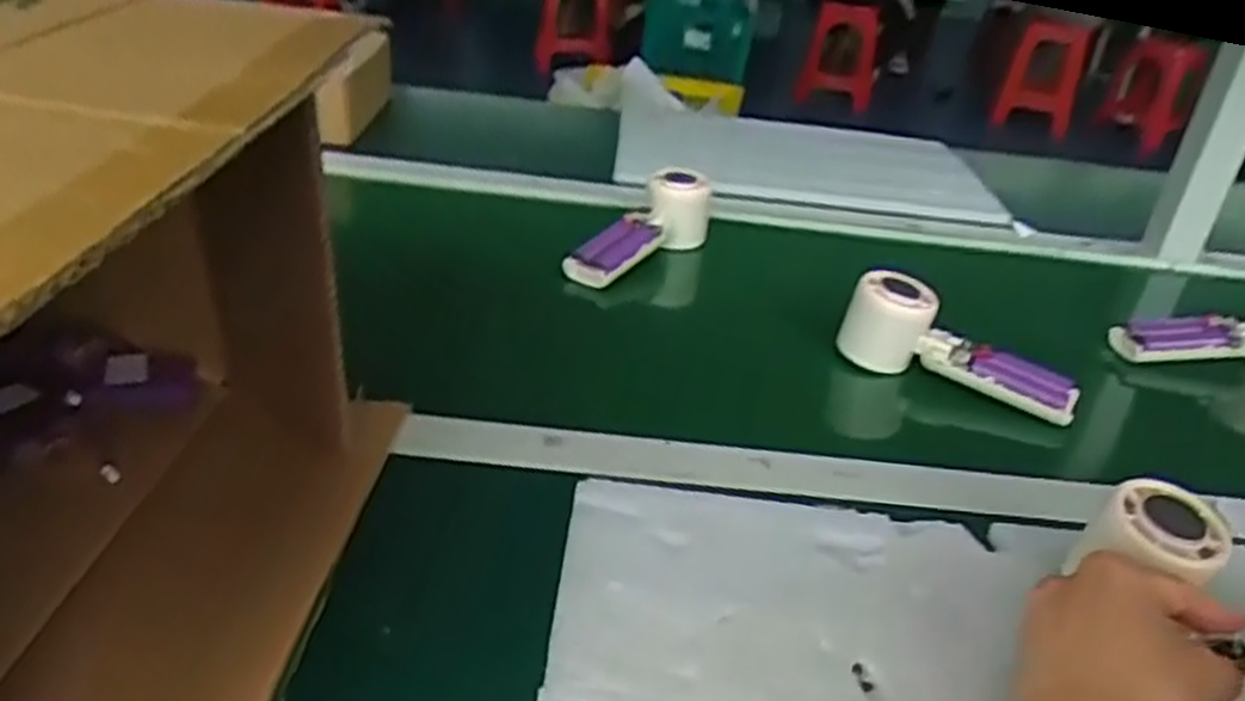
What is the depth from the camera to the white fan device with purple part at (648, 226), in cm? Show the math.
Opposite edges: (588, 288), (707, 178)
Actual size across the line of sight ~ 13.1 cm
Apparent size = sqrt((707 - 588)**2 + (288 - 178)**2) = 162 px
Focal length ~ 940 px
Distance from the camera = focal length * actual size / apparent size = 940 * 13.1 / 162 = 76.0 cm
